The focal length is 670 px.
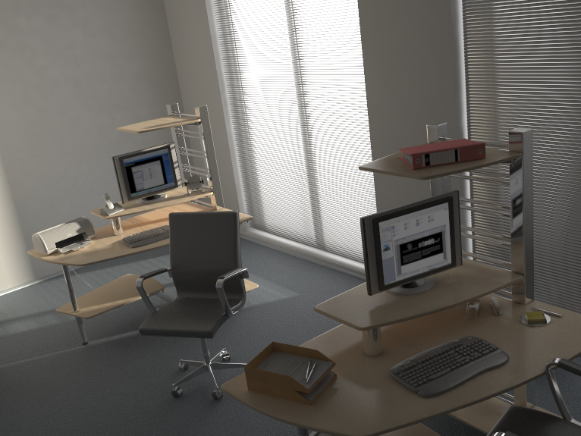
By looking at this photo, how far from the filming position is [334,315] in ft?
9.93

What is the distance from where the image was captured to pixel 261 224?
672cm

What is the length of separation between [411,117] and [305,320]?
1641 millimetres

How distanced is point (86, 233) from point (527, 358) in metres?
3.43

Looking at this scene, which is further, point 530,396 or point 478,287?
point 530,396

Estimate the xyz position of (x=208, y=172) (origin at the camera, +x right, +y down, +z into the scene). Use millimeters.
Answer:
(-646, -359, 5316)

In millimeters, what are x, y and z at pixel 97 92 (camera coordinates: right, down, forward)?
(-1886, -1222, 6543)

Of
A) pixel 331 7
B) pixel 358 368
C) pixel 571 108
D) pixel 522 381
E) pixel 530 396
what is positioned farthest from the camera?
pixel 331 7

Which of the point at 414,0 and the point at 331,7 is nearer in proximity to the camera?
the point at 414,0

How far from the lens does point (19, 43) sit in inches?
237

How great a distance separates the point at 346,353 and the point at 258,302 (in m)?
2.41

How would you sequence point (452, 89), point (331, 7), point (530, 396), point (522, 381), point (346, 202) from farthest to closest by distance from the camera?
point (346, 202), point (331, 7), point (452, 89), point (530, 396), point (522, 381)

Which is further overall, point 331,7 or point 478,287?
point 331,7

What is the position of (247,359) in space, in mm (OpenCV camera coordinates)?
(-291, 962, 4523)

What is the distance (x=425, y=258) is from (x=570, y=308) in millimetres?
1519

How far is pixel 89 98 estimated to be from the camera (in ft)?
21.3

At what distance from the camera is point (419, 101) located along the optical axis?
4.53 meters

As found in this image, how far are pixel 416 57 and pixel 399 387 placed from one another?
8.13ft

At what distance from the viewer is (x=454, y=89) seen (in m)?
4.28

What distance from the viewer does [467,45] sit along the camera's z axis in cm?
419

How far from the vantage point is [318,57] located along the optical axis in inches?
216

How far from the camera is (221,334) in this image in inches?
194

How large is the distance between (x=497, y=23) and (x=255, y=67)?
252 cm
